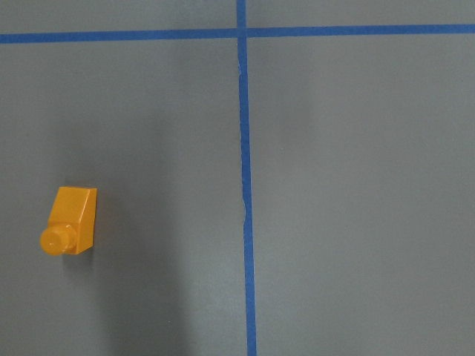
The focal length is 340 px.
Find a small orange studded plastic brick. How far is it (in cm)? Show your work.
Position in the image: (69, 221)
Opposite edges: (66, 254), (71, 187)
Span in pixels = √((71 - 66)² + (254 - 187)²) = 67 px
Physical span ≈ 6.6 cm
Distance = focal length × physical span / span in pixels = 340 × 6.6 / 67 = 33.5 cm
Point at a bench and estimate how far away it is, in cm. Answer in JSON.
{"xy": [356, 223], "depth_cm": 37.7}
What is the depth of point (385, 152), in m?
0.377
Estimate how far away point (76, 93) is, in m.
0.363
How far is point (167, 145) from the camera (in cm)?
36.7
